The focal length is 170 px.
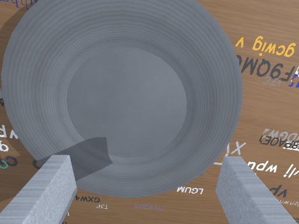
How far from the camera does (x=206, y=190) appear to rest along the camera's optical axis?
6.85 inches

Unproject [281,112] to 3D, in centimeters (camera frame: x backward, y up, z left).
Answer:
(-13.7, 0.0, -11.0)

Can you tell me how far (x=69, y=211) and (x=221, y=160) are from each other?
0.171 meters

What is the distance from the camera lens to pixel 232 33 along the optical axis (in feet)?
0.367

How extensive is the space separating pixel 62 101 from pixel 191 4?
0.107 metres

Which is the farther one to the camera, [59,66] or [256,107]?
[256,107]

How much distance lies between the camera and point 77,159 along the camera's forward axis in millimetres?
140

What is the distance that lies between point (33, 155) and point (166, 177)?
0.110m

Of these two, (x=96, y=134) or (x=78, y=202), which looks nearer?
(x=96, y=134)

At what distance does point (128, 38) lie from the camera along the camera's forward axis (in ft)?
0.346

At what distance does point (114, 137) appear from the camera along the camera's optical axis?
0.139m

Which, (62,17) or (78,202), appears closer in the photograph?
(62,17)

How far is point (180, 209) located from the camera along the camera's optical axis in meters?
0.185

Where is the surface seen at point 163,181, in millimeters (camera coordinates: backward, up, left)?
(-148, -62, -13)

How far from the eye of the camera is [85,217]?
0.615 ft

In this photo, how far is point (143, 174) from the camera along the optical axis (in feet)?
0.486

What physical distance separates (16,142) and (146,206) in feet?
0.464
